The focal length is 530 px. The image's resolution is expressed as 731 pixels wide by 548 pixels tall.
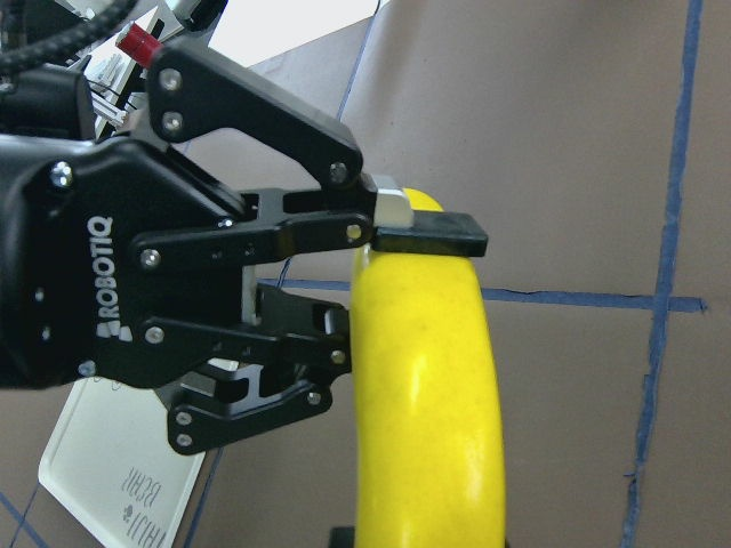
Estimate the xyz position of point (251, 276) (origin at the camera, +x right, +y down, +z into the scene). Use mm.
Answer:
(-37, 2, 170)

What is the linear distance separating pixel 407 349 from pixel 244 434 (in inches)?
3.48

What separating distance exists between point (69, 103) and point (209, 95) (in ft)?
0.203

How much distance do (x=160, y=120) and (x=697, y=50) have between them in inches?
16.52

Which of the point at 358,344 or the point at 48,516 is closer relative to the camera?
the point at 358,344

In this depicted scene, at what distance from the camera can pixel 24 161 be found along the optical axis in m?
0.144

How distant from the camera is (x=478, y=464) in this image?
4.79 inches

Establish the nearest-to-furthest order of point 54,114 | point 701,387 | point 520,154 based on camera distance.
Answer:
point 54,114, point 701,387, point 520,154

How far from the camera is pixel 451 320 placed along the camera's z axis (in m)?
0.143

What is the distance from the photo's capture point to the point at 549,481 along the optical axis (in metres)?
0.343

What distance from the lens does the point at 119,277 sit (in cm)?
16.0

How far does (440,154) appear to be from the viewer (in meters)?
0.531

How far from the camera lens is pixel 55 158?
0.482 feet

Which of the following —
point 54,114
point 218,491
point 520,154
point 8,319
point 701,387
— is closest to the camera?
point 8,319

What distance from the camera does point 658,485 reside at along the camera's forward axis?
1.002ft

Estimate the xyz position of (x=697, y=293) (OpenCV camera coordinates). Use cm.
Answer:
(20.8, 1.4, 33.3)

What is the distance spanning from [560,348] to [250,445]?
0.324m

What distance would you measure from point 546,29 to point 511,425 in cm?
37.5

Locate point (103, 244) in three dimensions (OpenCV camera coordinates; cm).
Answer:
(-7.8, -0.8, 15.7)

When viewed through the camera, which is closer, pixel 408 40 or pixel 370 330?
pixel 370 330

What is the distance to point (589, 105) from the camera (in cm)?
44.2

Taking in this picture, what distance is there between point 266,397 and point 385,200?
8.8 cm
